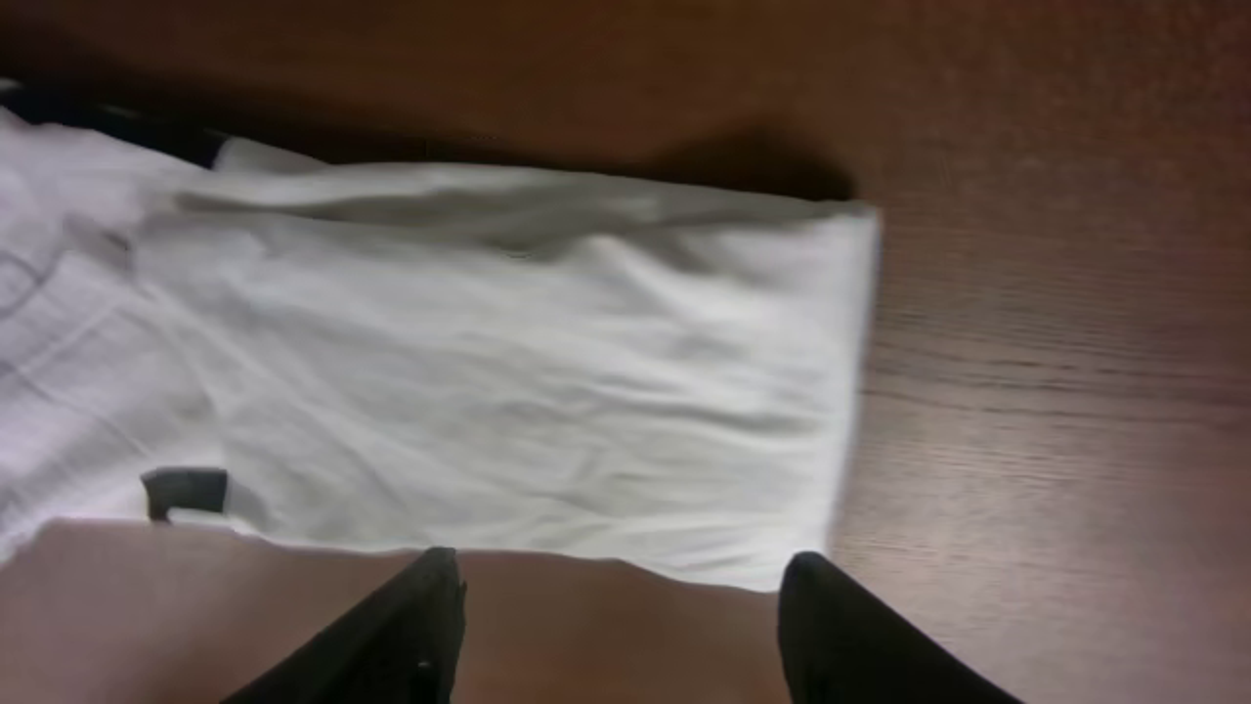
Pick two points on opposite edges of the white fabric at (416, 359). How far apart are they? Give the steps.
True span: about 27.3 cm
Opposite edges: (149, 340), (852, 391)
Apparent span = sqrt((852 - 149)^2 + (391 - 340)^2) = 705 px
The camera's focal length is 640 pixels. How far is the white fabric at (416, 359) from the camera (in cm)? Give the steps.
Depth = focal length * true span / apparent span = 640 * 27.3 / 705 = 24.8 cm
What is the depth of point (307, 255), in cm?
22.9
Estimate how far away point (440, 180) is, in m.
0.22
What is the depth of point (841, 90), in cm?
21.0
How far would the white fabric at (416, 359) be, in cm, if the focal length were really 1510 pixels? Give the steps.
Depth = focal length * true span / apparent span = 1510 * 27.3 / 705 = 58.5 cm
